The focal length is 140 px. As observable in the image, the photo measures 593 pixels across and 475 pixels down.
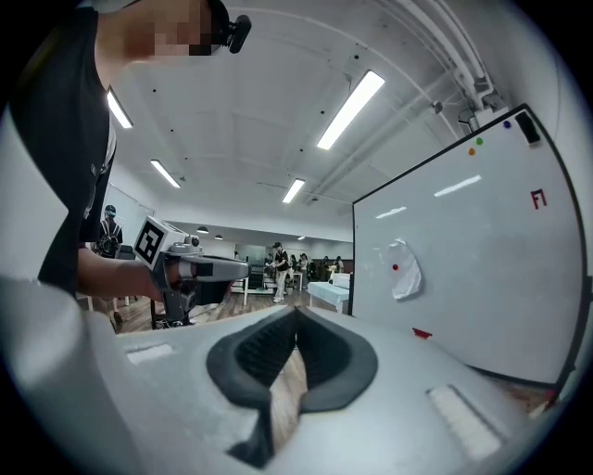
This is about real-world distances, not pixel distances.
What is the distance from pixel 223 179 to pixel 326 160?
11.423ft

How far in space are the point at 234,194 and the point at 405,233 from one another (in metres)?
5.31

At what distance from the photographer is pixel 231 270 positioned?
19.2 cm

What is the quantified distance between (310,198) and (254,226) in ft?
7.41

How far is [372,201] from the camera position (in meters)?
0.90

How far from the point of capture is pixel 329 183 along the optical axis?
3.97 metres

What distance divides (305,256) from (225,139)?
15.714 feet

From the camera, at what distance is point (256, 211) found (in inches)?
192.89

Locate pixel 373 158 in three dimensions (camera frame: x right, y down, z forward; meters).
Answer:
(1.745, -1.782, 2.737)

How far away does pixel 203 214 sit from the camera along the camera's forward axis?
449.9cm

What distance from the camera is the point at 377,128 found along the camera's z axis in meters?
2.01

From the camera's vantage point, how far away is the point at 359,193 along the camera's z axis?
431.1 centimetres

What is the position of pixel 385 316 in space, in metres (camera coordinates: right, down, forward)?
(0.501, 0.461, 0.653)

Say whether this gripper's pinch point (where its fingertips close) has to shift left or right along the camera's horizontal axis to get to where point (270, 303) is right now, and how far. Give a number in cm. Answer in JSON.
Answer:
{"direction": "left", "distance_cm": 76.4}

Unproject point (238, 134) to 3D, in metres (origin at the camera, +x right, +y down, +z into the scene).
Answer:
(-1.352, -2.304, 2.649)

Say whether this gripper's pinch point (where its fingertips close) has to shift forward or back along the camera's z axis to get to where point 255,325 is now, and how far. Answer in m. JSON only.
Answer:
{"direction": "back", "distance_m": 0.032}

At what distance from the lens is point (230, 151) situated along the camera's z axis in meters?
3.14

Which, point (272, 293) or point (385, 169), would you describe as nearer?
point (385, 169)

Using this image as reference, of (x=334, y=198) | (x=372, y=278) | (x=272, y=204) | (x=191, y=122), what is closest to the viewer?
(x=372, y=278)

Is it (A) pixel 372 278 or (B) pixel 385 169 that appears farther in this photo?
(B) pixel 385 169

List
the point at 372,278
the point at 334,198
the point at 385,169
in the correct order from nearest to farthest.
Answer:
the point at 372,278 < the point at 385,169 < the point at 334,198

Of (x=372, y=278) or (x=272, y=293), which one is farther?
(x=272, y=293)

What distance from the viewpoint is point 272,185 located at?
4172mm

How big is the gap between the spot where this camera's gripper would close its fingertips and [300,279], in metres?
5.77

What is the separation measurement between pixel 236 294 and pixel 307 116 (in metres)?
5.04

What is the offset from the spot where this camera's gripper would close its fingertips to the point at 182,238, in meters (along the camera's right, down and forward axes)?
(-0.198, -0.048, 0.100)

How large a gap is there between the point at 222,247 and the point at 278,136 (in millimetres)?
4882
